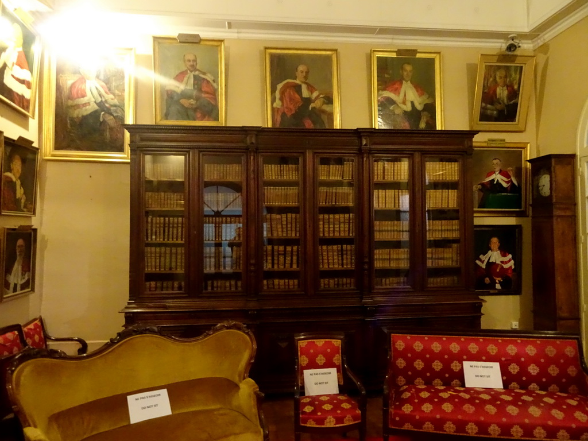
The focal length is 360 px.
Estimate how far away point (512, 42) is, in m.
4.30
